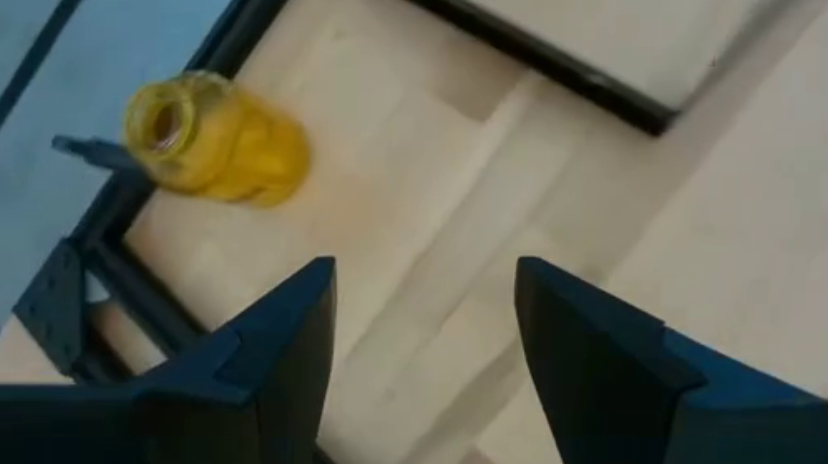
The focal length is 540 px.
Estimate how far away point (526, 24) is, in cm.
23.9
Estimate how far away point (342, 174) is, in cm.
30.6
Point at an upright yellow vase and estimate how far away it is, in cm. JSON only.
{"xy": [211, 143], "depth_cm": 23.9}
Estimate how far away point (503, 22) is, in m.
0.246
